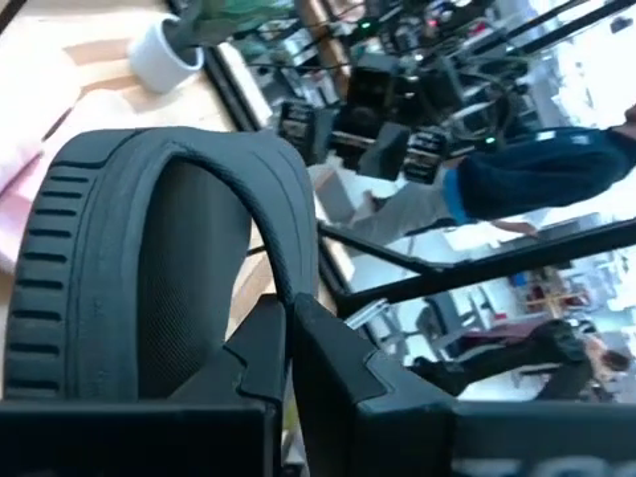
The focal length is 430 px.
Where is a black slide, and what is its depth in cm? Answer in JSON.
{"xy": [133, 253], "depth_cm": 9.6}
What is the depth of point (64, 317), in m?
0.088
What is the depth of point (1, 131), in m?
0.351
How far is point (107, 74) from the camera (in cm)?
62.6
